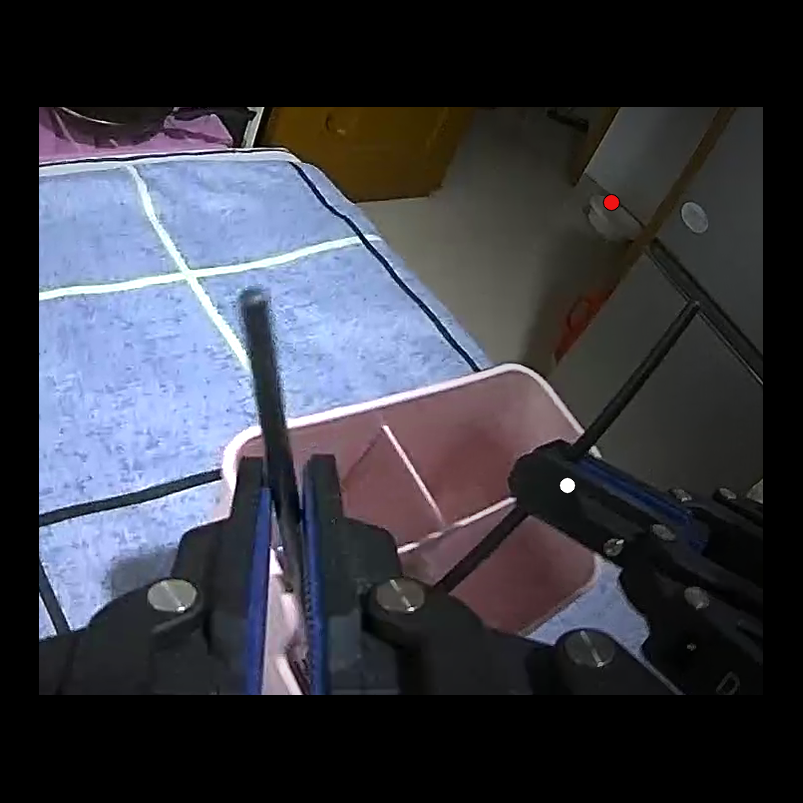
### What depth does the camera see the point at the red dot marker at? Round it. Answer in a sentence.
From where the picture was taken, the point at the red dot marker is about 278 centimeters away.

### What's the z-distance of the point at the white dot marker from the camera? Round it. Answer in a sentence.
From where the picture was taken, the point at the white dot marker is about 17 centimeters away.

